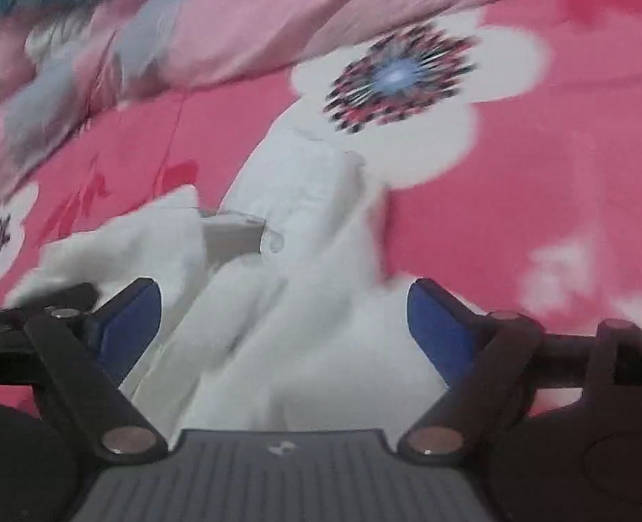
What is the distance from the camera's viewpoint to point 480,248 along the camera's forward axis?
10.62 inches

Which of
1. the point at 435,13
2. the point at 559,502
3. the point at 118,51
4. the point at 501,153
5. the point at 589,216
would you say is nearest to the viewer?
the point at 559,502

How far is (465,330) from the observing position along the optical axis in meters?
0.10

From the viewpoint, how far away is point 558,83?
0.30 meters

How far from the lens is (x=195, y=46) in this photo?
55.8cm

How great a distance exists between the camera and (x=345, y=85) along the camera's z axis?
0.43 m

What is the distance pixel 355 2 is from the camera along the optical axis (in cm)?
43.6

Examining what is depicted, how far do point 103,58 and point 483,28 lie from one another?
56.4 cm

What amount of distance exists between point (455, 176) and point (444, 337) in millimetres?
213

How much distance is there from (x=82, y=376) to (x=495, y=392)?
62 millimetres

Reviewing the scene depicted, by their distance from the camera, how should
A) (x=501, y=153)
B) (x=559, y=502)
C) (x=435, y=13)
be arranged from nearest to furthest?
(x=559, y=502) < (x=501, y=153) < (x=435, y=13)

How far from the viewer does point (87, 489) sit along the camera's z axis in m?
0.05

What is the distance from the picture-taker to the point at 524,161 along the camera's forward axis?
285 millimetres

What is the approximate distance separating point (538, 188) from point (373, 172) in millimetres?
117

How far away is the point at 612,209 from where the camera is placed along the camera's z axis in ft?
0.78

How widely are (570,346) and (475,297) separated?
0.17 m

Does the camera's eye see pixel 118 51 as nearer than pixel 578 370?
No

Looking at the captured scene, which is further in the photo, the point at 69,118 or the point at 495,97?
the point at 69,118

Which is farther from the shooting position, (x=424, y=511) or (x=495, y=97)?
(x=495, y=97)

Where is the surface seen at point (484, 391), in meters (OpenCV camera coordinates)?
(0.025, 0.020, 0.074)

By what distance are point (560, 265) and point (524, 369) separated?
7.03 inches

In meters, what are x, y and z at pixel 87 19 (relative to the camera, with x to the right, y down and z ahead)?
(-0.386, -0.389, 0.726)

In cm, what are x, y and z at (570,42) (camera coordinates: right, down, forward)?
(18.3, -14.9, 31.9)
